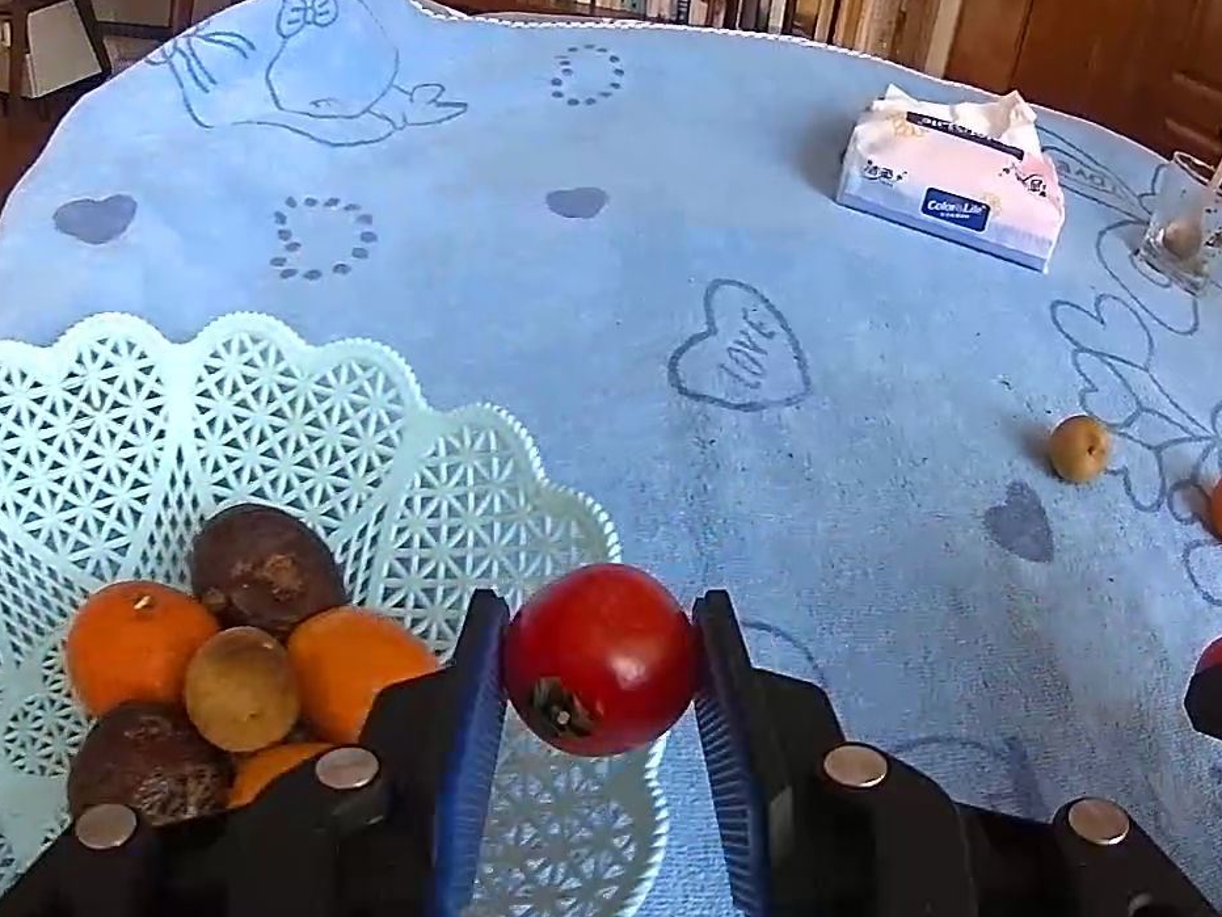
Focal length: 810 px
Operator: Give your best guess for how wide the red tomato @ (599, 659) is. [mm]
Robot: 27
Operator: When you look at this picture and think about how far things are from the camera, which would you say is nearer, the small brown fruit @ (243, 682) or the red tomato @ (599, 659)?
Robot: red tomato
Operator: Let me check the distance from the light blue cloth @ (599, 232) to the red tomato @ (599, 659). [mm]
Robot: 288
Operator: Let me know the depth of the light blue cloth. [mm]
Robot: 368
